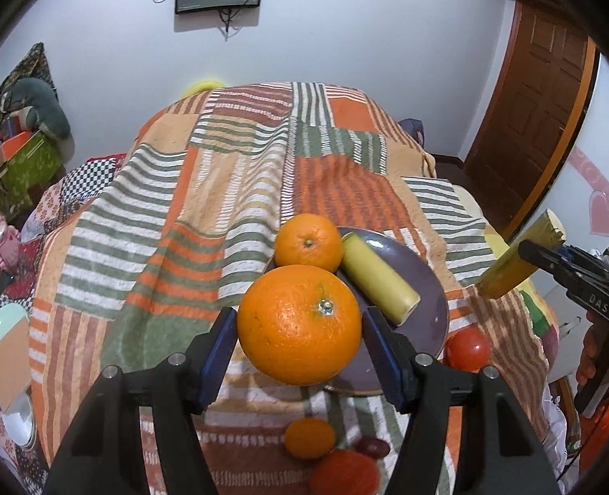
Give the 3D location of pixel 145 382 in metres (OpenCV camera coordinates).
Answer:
(-0.052, 0.044, 0.058)

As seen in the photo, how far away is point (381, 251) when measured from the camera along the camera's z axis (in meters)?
0.281

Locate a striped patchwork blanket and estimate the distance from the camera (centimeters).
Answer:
[222,171], 34.8 centimeters

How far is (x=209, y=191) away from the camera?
313 mm

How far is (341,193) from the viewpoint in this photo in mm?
354

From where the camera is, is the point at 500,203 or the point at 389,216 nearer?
the point at 389,216

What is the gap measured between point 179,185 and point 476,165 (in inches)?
90.26

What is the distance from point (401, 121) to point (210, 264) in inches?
61.90

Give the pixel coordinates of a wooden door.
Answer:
(540, 111)

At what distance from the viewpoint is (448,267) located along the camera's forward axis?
11.56 inches

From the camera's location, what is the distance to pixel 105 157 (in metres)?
0.561

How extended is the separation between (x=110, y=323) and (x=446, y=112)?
2.199m

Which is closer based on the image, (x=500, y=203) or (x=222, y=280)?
(x=222, y=280)

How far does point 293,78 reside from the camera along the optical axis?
43.31 inches

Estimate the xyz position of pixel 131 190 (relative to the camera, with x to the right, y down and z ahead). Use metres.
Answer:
(-0.248, -0.083, 0.280)

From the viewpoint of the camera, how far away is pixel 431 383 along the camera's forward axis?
0.200 ft

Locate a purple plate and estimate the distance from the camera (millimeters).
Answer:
(428,310), 228 millimeters

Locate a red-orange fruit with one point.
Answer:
(345, 477)

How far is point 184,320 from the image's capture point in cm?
20.3

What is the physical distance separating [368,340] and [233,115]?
0.484 metres

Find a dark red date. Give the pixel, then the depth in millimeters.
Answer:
[375, 447], 132 millimeters

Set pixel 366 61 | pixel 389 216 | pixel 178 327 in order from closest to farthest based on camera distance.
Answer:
pixel 178 327
pixel 389 216
pixel 366 61
